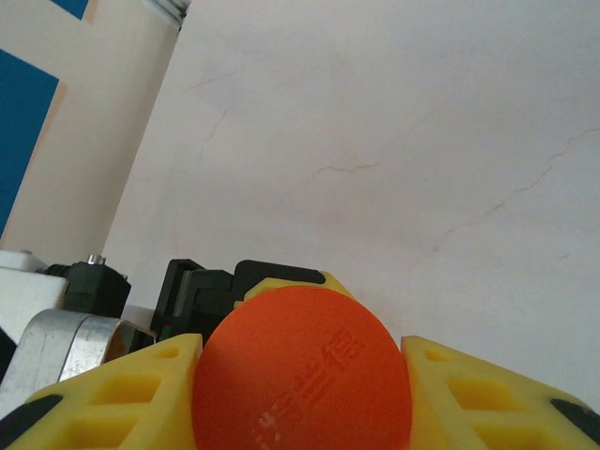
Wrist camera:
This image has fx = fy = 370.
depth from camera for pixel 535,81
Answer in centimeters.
31.7 cm
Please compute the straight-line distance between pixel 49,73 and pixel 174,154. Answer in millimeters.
248 mm
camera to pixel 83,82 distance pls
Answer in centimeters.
63.9 cm
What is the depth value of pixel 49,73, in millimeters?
597 mm
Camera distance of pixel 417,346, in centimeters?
8.3 cm
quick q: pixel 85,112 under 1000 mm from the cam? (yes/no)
yes
